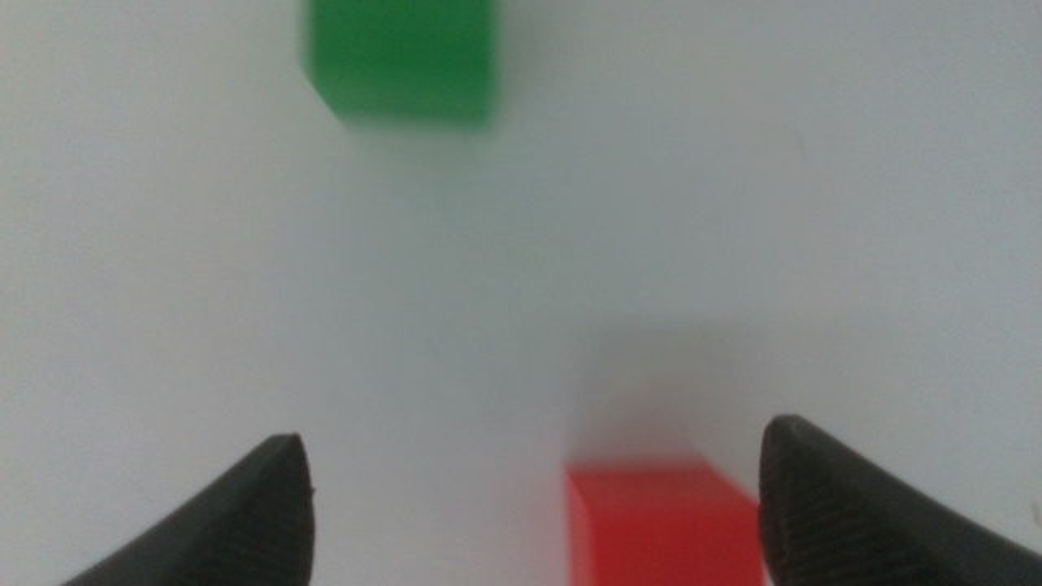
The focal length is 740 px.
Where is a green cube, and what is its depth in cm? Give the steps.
Location: (404, 61)
Edge pixels: (305, 66), (495, 66)
Size in pixels = 495 - 305 = 190 px
Physical size: about 5.1 cm
Distance = focal length * physical size / size in pixels = 740 * 5.1 / 190 = 19.9 cm
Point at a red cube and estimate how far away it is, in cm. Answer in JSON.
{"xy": [665, 524], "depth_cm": 17.2}
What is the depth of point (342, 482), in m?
0.228
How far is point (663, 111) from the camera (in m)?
0.238
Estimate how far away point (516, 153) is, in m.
0.234
